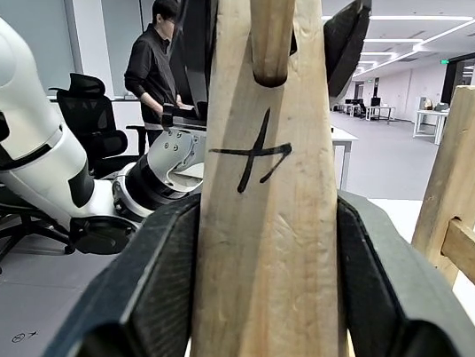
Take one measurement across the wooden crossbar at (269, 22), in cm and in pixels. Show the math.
Real size ≈ 1.1 cm
Edge pixels: (251, 22), (292, 22)
Size in the image = 292 − 251 = 41 px
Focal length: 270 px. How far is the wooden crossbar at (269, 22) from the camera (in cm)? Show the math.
Depth = focal length × real size ÷ size in the image = 270 × 1.1 ÷ 41 = 7.2 cm
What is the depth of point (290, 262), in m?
0.07
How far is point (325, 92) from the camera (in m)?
0.09
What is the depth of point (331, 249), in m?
0.08
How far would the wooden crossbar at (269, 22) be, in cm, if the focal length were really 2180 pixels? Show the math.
Depth = focal length × real size ÷ size in the image = 2180 × 1.1 ÷ 41 = 58.5 cm
